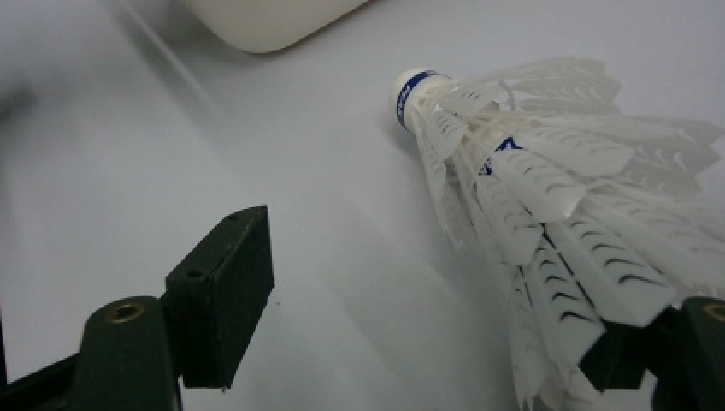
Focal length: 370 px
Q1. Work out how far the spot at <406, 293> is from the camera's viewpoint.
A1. 12.4 cm

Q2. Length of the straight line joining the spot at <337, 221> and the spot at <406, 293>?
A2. 3.9 cm

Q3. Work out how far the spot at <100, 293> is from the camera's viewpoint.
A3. 14.6 cm

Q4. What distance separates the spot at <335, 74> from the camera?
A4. 19.6 cm

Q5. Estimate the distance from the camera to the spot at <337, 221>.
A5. 14.5 cm

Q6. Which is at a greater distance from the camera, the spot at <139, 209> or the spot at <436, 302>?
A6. the spot at <139, 209>

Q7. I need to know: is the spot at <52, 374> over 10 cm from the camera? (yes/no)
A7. no

